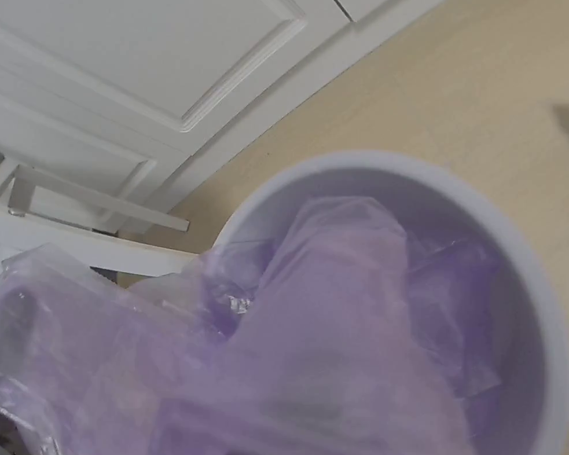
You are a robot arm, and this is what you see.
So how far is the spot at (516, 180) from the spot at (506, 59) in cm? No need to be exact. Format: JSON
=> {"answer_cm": 18}
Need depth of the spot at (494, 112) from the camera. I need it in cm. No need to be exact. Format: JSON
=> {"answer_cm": 30}
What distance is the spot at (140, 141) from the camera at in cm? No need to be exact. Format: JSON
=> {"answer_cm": 54}
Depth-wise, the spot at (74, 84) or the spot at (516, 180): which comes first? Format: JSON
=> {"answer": "spot at (516, 180)"}
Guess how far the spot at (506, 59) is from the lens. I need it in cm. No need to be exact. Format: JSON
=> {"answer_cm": 29}
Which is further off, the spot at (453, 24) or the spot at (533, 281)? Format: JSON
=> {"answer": "spot at (453, 24)"}
